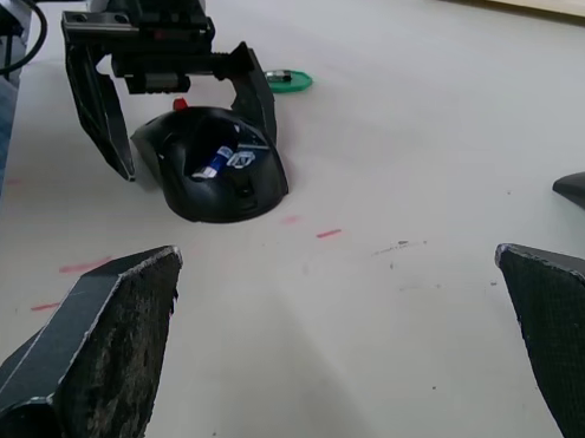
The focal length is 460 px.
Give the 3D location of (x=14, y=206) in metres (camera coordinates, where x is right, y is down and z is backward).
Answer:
(-0.142, -0.007, -0.235)

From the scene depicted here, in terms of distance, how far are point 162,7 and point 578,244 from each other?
0.732ft

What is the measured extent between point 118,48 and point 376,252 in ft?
0.52

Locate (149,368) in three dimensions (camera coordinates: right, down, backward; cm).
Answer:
(-2.5, 2.7, -8.1)

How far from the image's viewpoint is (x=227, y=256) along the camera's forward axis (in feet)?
0.66

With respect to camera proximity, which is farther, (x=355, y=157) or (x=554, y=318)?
(x=355, y=157)

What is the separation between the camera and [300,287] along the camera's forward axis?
0.595 ft

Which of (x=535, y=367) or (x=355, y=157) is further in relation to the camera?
(x=355, y=157)

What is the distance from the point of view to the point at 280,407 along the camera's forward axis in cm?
13.6

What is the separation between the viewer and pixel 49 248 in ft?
0.68

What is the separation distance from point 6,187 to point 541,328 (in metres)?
0.26

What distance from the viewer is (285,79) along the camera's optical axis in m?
0.37

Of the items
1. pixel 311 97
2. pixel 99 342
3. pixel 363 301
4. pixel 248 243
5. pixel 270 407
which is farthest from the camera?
pixel 311 97

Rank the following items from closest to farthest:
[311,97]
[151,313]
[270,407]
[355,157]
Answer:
[151,313] < [270,407] < [355,157] < [311,97]

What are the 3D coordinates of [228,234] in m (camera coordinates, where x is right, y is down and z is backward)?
(-0.029, 0.007, -0.213)

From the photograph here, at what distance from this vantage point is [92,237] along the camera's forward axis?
21.4 cm

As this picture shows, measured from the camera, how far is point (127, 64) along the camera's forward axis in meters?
0.24

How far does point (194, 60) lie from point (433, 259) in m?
0.17

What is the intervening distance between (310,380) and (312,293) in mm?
40

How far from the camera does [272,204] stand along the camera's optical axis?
0.23 metres

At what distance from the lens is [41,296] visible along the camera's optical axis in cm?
18.0

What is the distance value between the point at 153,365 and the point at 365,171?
0.19 metres
